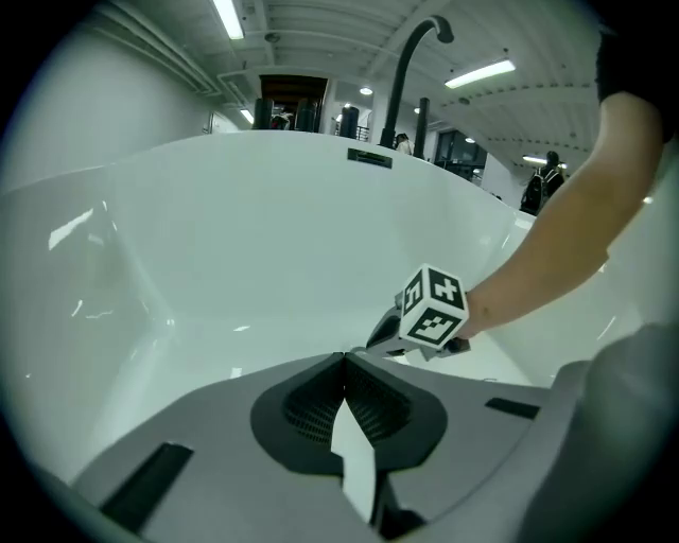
**Question:** How far is the spot at pixel (212, 214) located from the spot at pixel (460, 164)?
(A) 125.8 centimeters (B) 903.3 centimeters (C) 468.2 centimeters (D) 242.7 centimeters
**Answer:** B

**Question:** Does the spot at pixel (380, 297) appear deeper in the image than the spot at pixel (210, 268)?
(A) Yes (B) No
**Answer:** A

**Question:** Could you tell me how far apart the spot at pixel (380, 297) and the spot at pixel (210, 268) really are?
(A) 77.4 centimeters (B) 49.0 centimeters
**Answer:** B

**Question:** Tell me how far into the scene the spot at pixel (212, 214) sits, measured from the camera.
(A) 28.4 centimeters (B) 13.0 centimeters (C) 136.0 centimeters (D) 62.1 centimeters
**Answer:** A

**Question:** How far is the spot at pixel (449, 344) located from the spot at pixel (312, 319)?
(A) 17.3 centimeters (B) 36.5 centimeters
**Answer:** B

